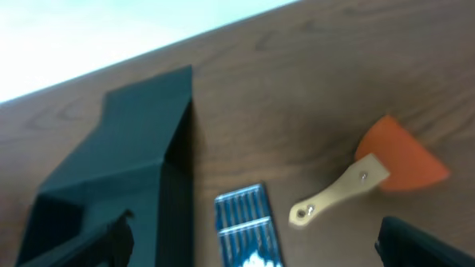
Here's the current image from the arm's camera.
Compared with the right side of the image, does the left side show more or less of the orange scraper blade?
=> Less
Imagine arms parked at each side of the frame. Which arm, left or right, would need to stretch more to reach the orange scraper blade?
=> Left
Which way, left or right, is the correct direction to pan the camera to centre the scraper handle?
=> Right
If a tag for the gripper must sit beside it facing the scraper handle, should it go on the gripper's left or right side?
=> Right
